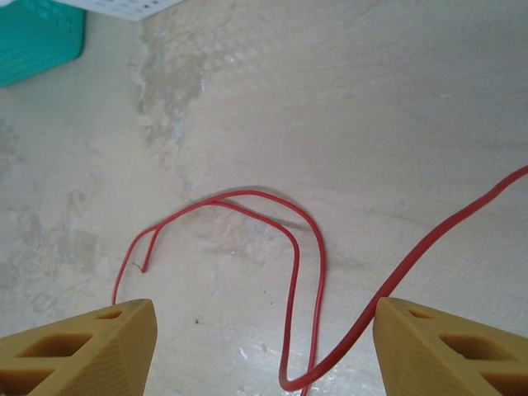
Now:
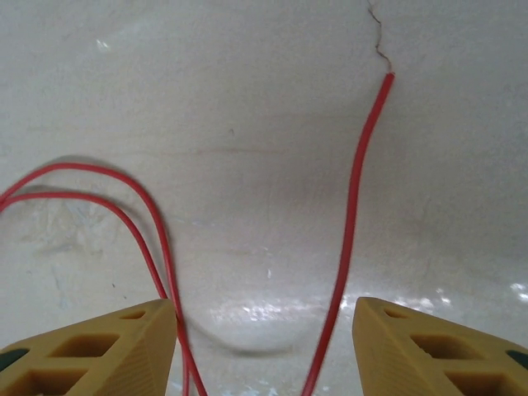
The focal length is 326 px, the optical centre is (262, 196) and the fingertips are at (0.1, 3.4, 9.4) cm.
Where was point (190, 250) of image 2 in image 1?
[340, 281]
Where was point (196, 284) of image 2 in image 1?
[338, 309]
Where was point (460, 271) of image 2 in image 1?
out of view
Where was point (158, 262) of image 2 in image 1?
[310, 284]
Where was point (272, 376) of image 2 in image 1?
out of view
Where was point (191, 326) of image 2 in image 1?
[322, 341]
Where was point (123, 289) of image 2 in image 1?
[272, 297]
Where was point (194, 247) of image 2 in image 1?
[345, 280]
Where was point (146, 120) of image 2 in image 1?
[333, 179]
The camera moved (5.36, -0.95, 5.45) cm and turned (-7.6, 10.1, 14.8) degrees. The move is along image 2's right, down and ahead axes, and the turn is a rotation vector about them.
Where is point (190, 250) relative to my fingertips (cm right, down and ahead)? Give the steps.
Same point in image 1: (340, 281)
Lens distortion: small
With the camera's turn undone = (340, 281) rotated by (7.6, -10.1, -14.8) degrees = (293, 220)
Disparity in x = 293 − 190 = 103 px
Pixels from centre = 293 − 262 = 31 px
Depth = (focal length × move right − pixels from centre × move ahead) ÷ disparity = (326 × 5.36 − 31 × 5.45) ÷ 103 = (1747.36 − 168.95) ÷ 103 = 1578.41 ÷ 103 = 15.3 cm
Right of the camera = (x − centre x) × depth ÷ focal length = (190 − 262) × 15.3 ÷ 326 = -3.4 cm
Down from the camera = (y − centre y) × depth ÷ focal length = (250 − 196) × 15.3 ÷ 326 = 2.5 cm
Offset = (right, down, depth) − fingertips = (-3.4, 2.5, 15.3) − (0.1, 3.4, 9.4) = (-3.5, -0.9, 5.9) cm
Between the fingers? no
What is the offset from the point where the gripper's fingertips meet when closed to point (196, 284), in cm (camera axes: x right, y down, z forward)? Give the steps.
Same point in image 1: (338, 309)
Lens distortion: small
With the camera's turn undone = (338, 309) rotated by (7.6, -10.1, -14.8) degrees = (297, 246)
Disparity in x = 297 − 196 = 101 px
Pixels from centre = 297 − 262 = 35 px
Depth = (focal length × move right − pixels from centre × move ahead) ÷ disparity = (326 × 5.36 − 35 × 5.45) ÷ 101 = (1747.36 − 190.75) ÷ 101 = 1556.61 ÷ 101 = 15.4 cm
Right of the camera = (x − centre x) × depth ÷ focal length = (196 − 262) × 15.4 ÷ 326 = -3.1 cm
Down from the camera = (y − centre y) × depth ÷ focal length = (284 − 196) × 15.4 ÷ 326 = 4.2 cm
Offset = (right, down, depth) − fingertips = (-3.1, 4.2, 15.4) − (0.1, 3.4, 9.4) = (-3.2, 0.8, 6.0) cm
Between the fingers? no
